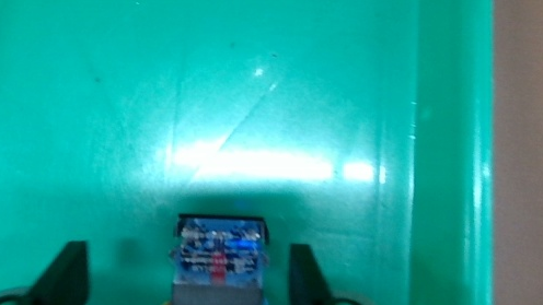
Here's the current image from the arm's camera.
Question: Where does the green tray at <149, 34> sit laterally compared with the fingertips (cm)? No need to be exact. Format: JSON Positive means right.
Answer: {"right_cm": -2}

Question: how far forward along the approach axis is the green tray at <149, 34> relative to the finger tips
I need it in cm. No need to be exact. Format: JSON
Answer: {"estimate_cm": 5}

